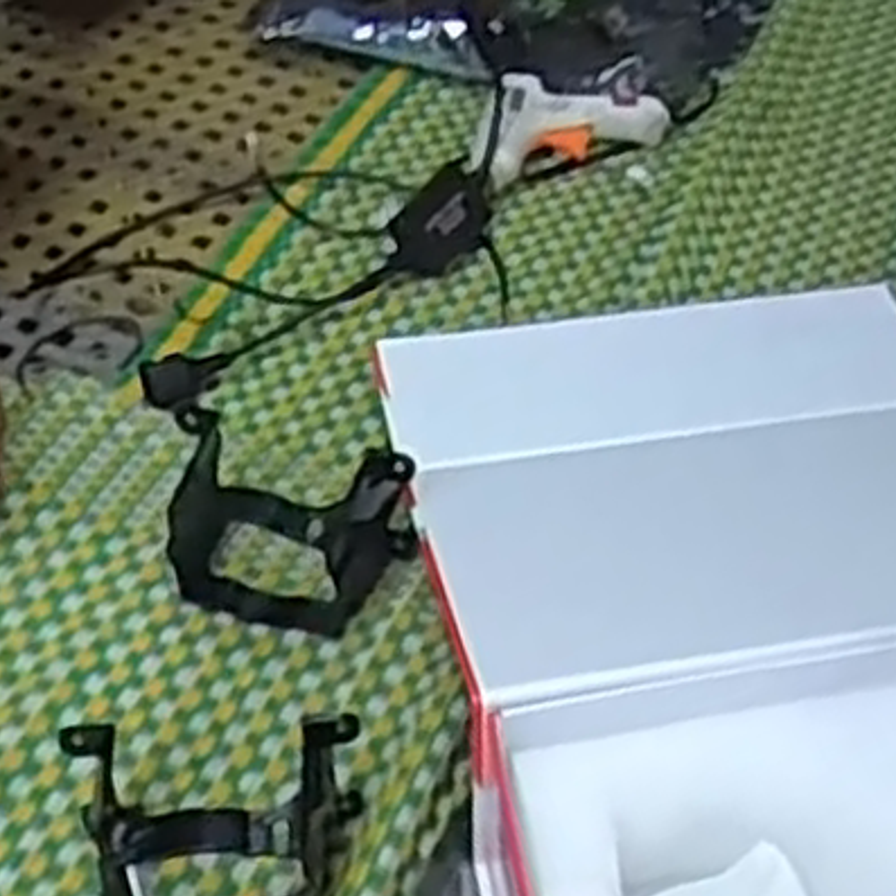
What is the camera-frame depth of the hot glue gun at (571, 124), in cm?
97.4
